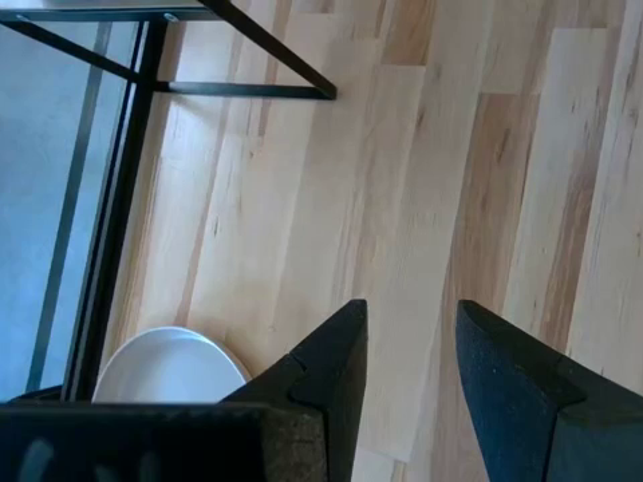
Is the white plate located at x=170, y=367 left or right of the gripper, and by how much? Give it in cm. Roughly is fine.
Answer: left by 20 cm
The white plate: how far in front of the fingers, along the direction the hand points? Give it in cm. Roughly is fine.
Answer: ~23 cm
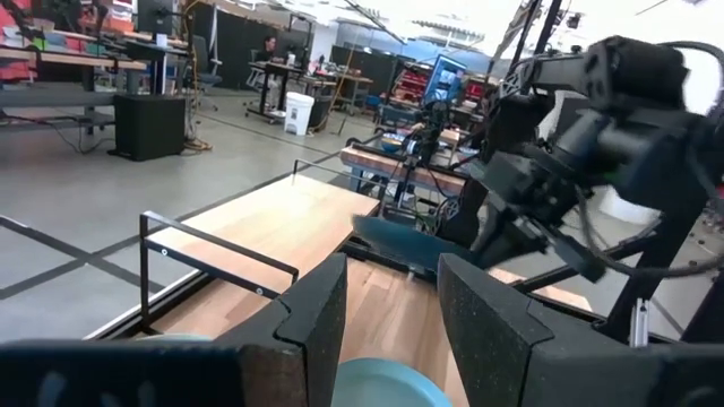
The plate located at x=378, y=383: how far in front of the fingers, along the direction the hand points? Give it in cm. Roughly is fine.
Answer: ~28 cm
